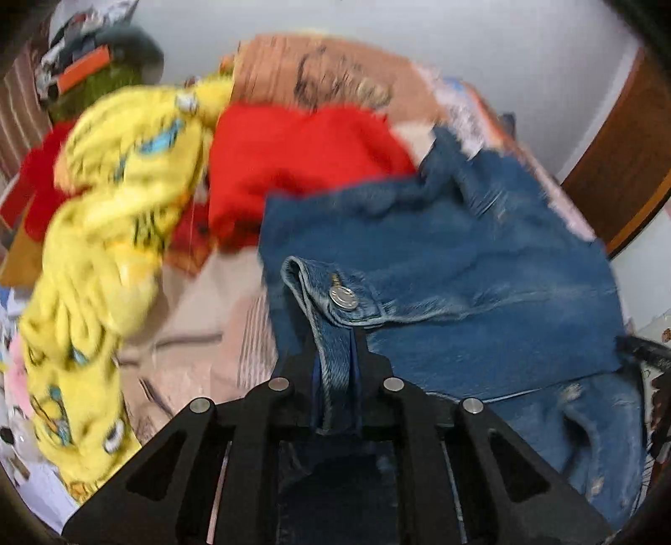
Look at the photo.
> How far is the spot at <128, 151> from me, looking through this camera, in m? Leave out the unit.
0.21
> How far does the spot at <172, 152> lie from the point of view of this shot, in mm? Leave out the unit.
222
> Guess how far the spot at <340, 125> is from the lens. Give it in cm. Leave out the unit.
29
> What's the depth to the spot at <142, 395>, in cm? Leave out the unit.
15
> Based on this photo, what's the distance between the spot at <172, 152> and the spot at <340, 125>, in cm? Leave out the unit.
20
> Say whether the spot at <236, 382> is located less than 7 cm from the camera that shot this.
no
